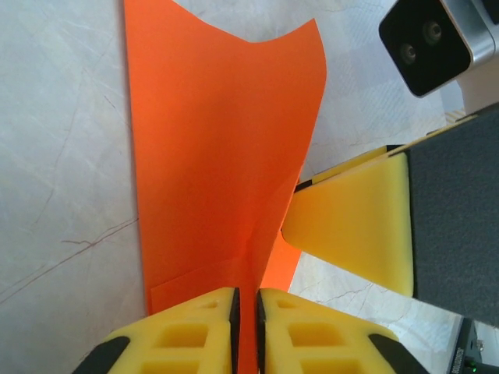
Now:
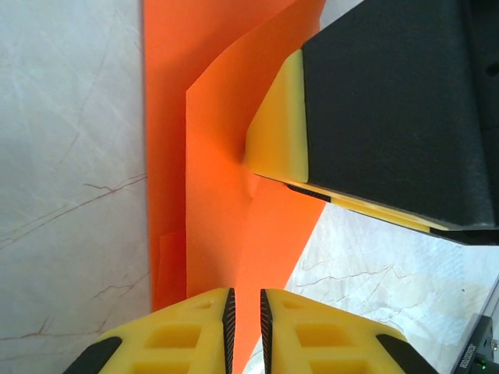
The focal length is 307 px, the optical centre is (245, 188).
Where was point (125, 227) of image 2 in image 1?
[107, 279]
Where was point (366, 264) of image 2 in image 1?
[350, 283]
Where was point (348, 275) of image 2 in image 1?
[334, 296]
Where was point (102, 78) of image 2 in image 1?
[74, 133]
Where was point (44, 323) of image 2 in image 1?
out of view
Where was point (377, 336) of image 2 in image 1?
on the gripper
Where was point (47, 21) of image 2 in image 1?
[16, 84]
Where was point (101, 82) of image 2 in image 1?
[74, 138]
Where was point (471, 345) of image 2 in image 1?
[459, 349]
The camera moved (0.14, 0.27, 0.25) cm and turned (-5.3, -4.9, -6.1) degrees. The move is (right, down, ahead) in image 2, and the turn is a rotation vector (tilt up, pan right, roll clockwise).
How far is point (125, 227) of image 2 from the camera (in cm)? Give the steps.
Match in image 1: (107, 279)
Lens distortion: small
With the camera's turn undone = (107, 279) rotated by (5.3, 4.9, 6.1) degrees = (133, 233)
Parallax in x = 133 - 125 = 8 px, too small to triangulate
Depth by eye ~ 9.0 cm
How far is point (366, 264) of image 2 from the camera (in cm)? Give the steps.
Match in image 1: (350, 283)
Lens distortion: small
With the camera's turn undone = (350, 283) rotated by (5.3, 4.9, 6.1) degrees = (368, 267)
Parallax in y = 267 - 264 = 3 px, too small to triangulate
Depth by eye ~ 18.9 cm
